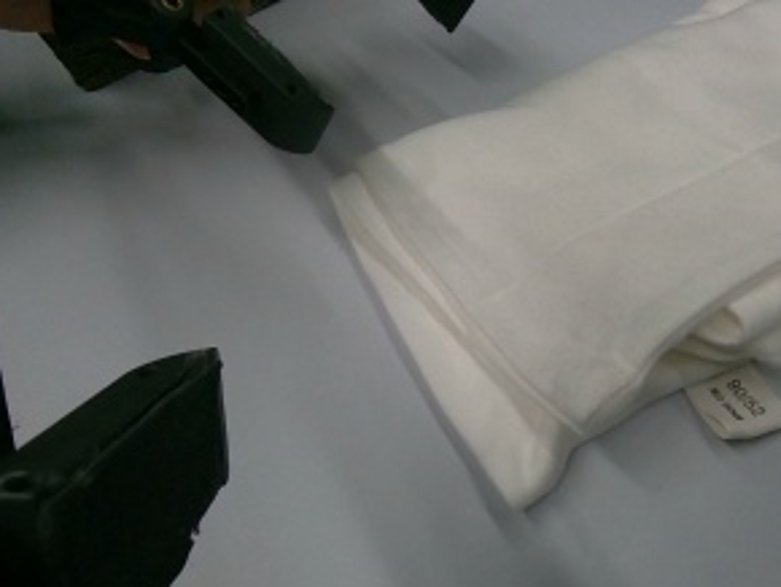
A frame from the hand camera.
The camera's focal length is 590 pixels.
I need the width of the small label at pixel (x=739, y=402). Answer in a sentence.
The span of the small label at pixel (x=739, y=402) from edge to edge is 2.2 cm.

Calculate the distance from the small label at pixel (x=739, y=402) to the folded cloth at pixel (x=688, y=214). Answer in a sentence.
The distance separating the small label at pixel (x=739, y=402) and the folded cloth at pixel (x=688, y=214) is roughly 5.6 cm.

